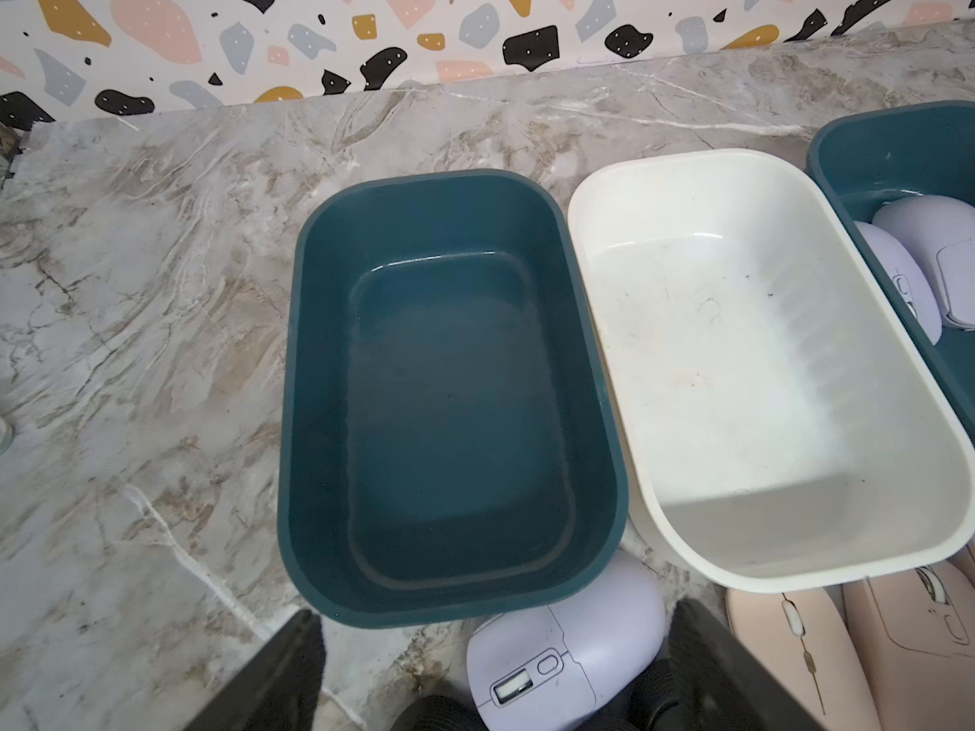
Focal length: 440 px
finger-to-white bin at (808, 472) gap (cm) ... 26
